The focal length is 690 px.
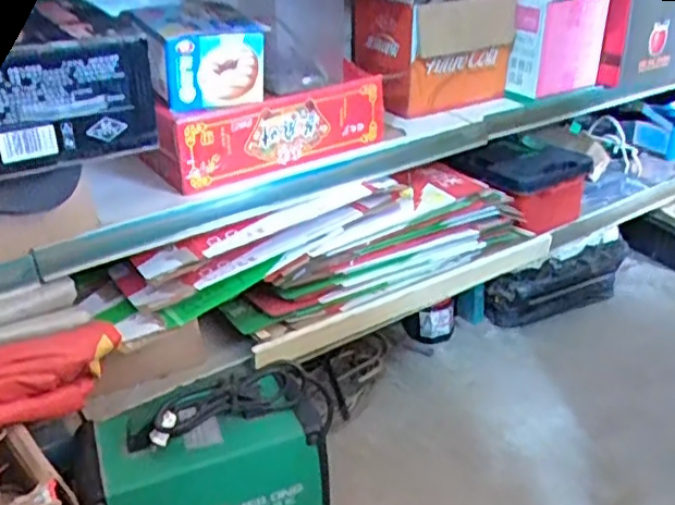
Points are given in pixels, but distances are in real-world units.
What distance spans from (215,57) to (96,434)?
61.1cm

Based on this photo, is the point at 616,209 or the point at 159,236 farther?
the point at 616,209

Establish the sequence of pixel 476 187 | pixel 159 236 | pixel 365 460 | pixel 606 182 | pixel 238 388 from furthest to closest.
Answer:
pixel 606 182 > pixel 476 187 > pixel 365 460 > pixel 159 236 > pixel 238 388

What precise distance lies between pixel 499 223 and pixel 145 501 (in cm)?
87.3

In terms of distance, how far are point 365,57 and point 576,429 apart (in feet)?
2.77

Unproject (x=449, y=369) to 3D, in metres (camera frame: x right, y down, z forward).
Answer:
(0.239, 0.250, 1.483)

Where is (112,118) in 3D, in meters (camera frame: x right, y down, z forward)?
(-0.296, -0.177, 0.914)

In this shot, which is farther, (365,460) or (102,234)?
(365,460)

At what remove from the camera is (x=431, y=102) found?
4.838 feet

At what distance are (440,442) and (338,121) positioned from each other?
635 millimetres

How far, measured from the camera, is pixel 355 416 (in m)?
1.38

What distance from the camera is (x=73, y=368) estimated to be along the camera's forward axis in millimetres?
940

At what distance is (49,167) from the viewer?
909mm

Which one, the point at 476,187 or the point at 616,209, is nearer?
the point at 476,187

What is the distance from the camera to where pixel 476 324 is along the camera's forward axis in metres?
1.61

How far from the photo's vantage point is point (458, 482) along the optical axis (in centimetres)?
125.1

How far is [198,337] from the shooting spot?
47.27 inches

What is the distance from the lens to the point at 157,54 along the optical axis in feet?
3.58

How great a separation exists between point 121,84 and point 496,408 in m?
0.95

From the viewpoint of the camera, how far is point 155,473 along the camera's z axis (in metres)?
0.92

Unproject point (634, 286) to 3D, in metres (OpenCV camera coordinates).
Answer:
(0.741, 0.086, 1.731)

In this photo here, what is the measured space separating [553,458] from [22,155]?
1.01 metres

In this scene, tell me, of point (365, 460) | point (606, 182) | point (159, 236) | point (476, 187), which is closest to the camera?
point (159, 236)
